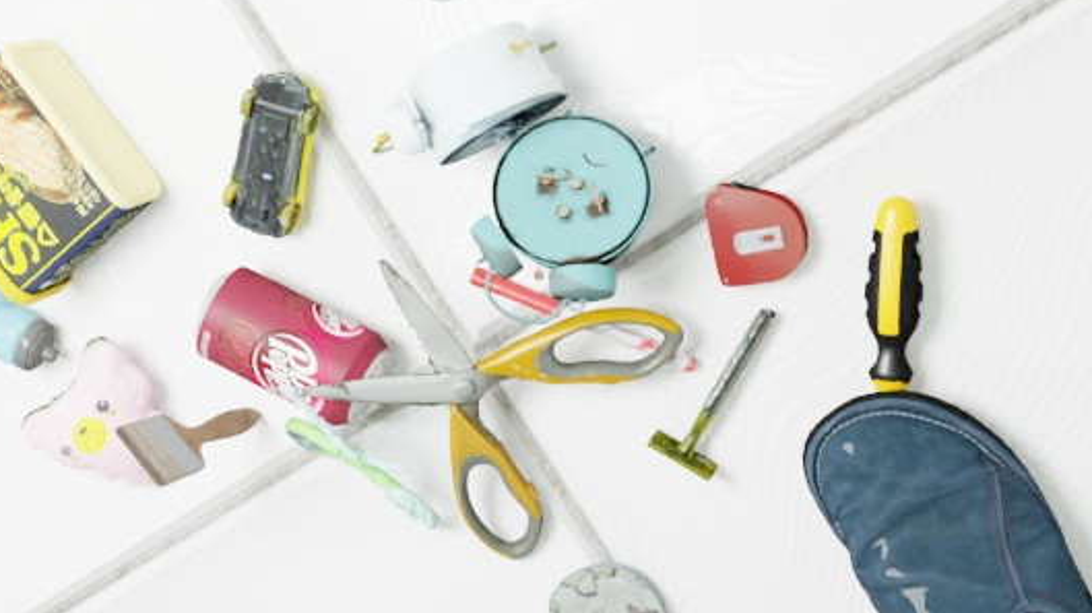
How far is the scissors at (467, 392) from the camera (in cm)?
111.7
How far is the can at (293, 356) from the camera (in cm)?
116.6
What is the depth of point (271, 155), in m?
1.141
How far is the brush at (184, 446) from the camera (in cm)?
116.1
